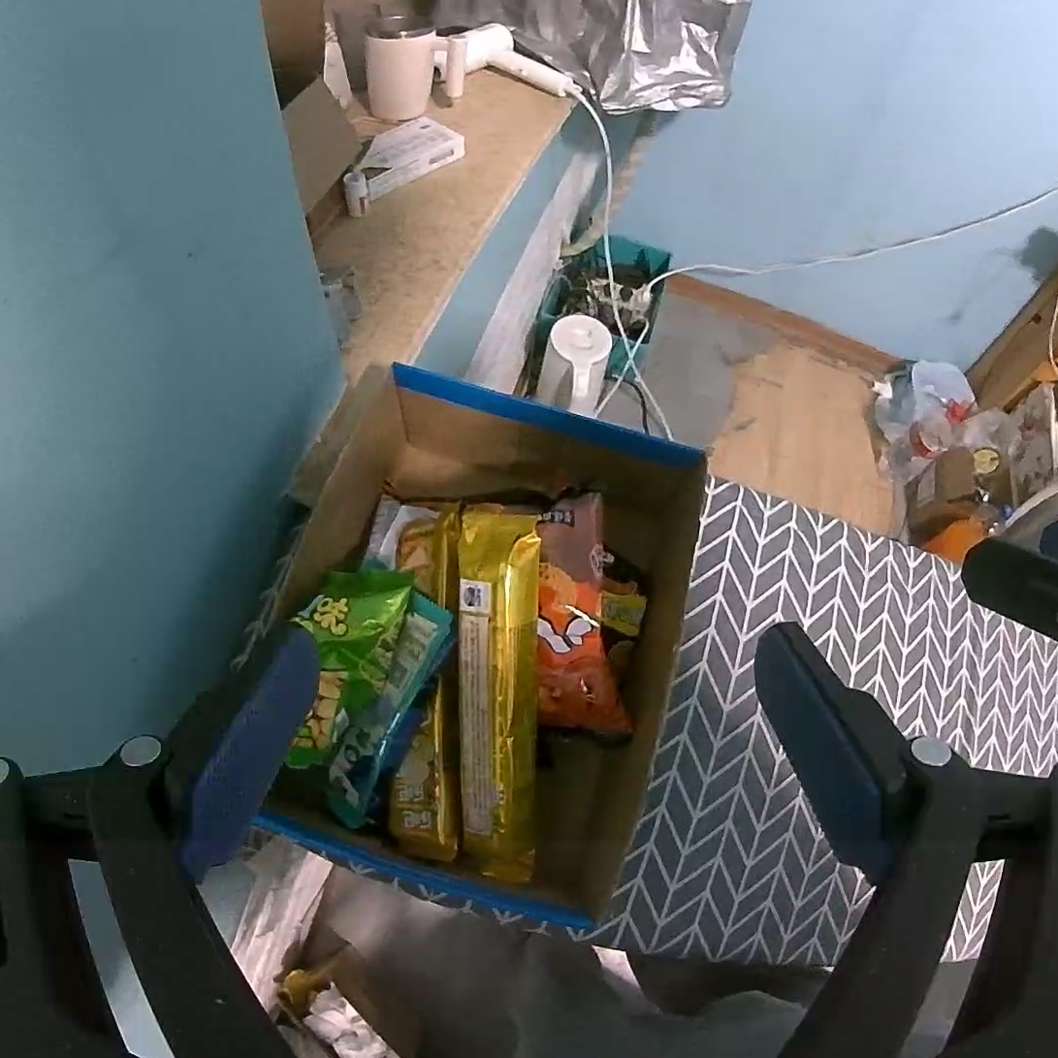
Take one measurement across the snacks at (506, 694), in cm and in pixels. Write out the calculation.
Actual size ~ 4.3 cm
Edge pixels: (457, 694), (536, 695)
Apparent size = sqrt((536 - 457)**2 + (695 - 694)**2) = 79 px
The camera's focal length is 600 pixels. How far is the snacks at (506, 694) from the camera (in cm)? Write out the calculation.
Distance = focal length * actual size / apparent size = 600 * 4.3 / 79 = 32.7 cm
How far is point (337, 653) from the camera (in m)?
0.317
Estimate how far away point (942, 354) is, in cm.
138.0
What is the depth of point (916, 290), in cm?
126.0
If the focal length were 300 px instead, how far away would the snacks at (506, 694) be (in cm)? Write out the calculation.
Distance = focal length * actual size / apparent size = 300 * 4.3 / 79 = 16.3 cm
